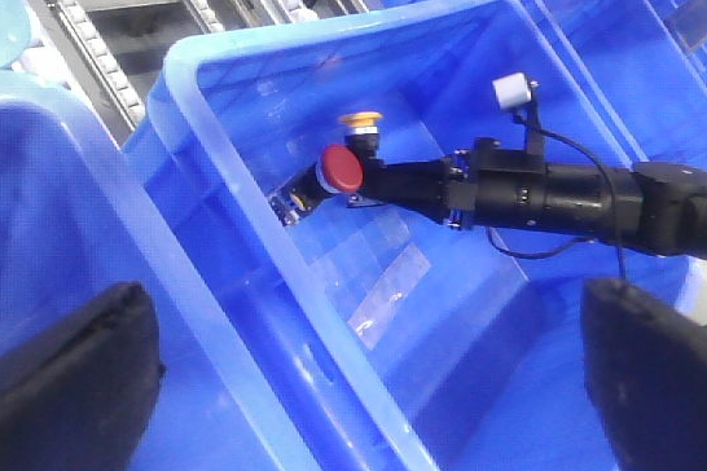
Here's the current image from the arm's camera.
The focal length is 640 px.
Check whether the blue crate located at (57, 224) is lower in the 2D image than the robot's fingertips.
Nope.
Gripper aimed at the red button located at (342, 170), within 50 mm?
nope
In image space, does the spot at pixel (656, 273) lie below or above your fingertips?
In the picture, the spot at pixel (656, 273) is above the fingertips.
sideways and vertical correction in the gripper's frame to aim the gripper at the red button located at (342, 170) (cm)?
It's 1.3 cm left and 8.1 cm down.
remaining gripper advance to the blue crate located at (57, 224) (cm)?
Close to 13.9 cm.
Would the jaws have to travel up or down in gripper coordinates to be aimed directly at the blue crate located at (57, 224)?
It's down in the gripper's frame.
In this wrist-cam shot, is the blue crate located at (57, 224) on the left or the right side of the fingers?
From what I can see, left.
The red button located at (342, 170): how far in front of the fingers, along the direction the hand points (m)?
About 0.331 m, forward only.
